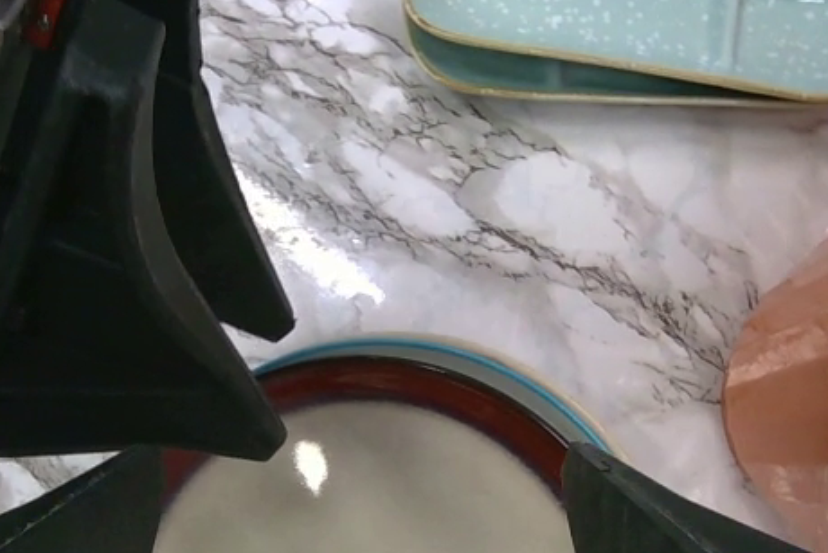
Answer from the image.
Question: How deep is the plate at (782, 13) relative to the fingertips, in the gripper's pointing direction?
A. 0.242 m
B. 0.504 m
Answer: A

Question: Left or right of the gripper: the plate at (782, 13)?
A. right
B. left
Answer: A

